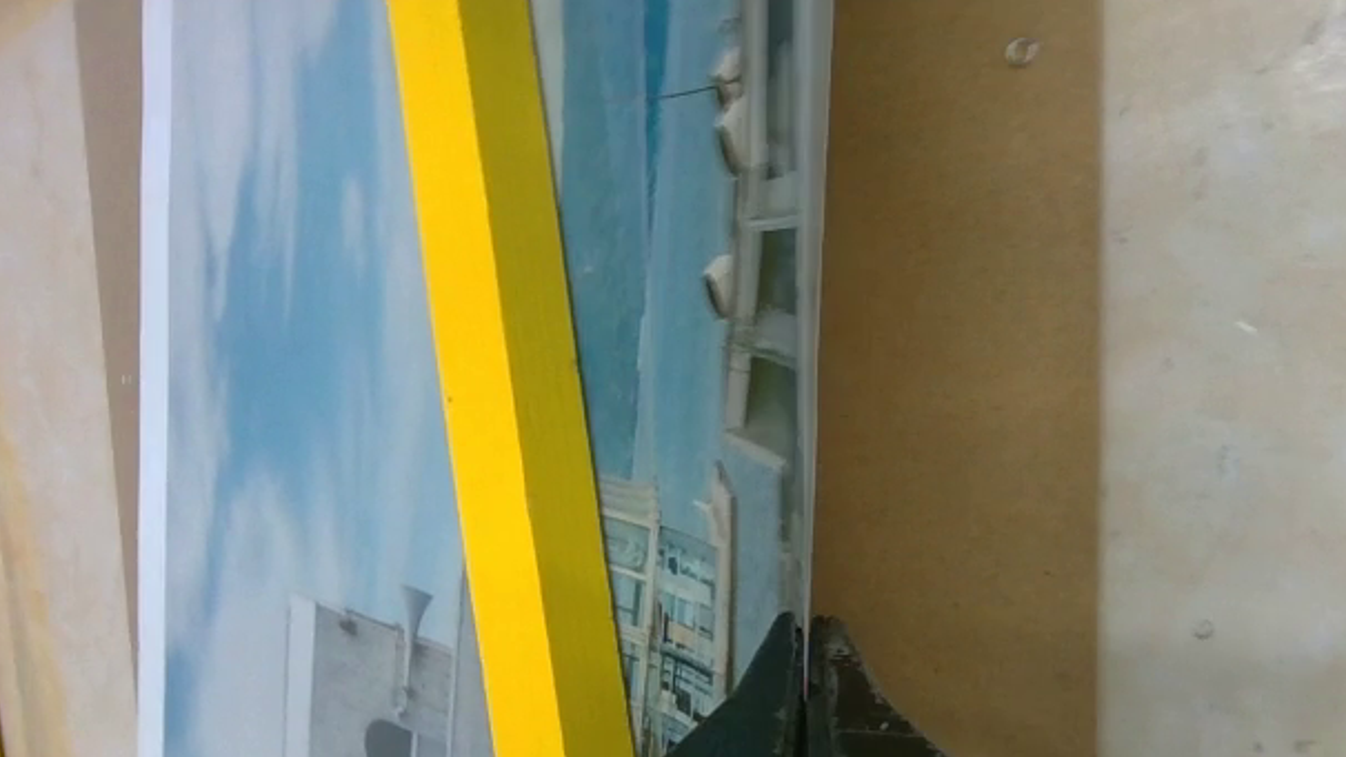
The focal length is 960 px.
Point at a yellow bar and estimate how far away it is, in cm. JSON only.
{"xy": [503, 278], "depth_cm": 18.5}
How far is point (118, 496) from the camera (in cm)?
30.5
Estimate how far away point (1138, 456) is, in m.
0.156
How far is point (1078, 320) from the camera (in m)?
0.156
